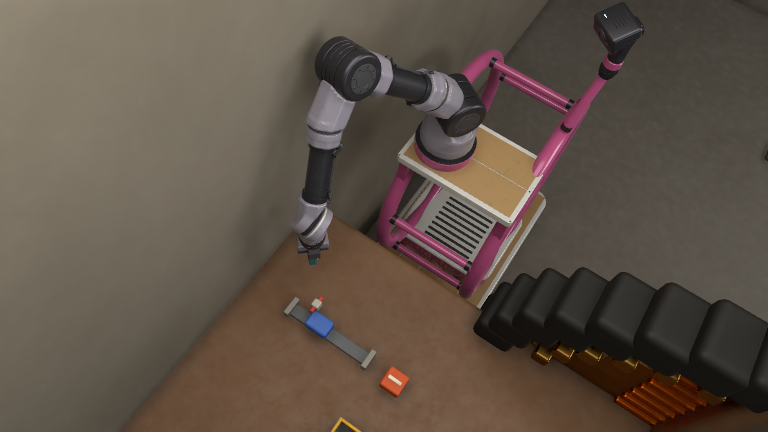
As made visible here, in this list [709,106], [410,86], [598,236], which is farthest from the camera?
[709,106]

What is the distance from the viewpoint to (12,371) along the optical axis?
102.0 cm

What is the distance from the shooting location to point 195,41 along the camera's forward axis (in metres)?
0.963

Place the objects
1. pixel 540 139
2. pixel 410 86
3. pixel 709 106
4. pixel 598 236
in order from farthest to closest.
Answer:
pixel 709 106
pixel 540 139
pixel 598 236
pixel 410 86

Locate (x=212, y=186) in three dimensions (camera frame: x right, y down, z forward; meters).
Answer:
(-0.352, -0.060, 1.271)

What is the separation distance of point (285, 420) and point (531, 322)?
0.678m

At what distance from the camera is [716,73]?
11.235 ft

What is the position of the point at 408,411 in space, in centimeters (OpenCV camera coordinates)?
(6.5, 51.8, 164.2)

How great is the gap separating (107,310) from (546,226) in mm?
2126

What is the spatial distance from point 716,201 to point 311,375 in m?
2.319

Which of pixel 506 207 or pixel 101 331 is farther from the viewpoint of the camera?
pixel 506 207

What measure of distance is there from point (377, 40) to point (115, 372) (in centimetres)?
101.7

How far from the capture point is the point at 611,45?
1498 mm

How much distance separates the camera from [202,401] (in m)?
1.609

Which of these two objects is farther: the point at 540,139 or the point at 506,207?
the point at 540,139

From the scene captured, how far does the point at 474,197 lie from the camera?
1.739 m

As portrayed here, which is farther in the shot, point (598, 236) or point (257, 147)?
point (598, 236)

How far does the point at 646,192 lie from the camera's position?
300.9 cm

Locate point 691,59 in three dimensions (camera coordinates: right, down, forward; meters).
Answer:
(1.716, -0.873, 3.459)

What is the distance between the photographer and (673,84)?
3358 millimetres

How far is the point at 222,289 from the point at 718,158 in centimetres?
265.2

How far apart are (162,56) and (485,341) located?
1193 mm

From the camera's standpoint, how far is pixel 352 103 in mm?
1305
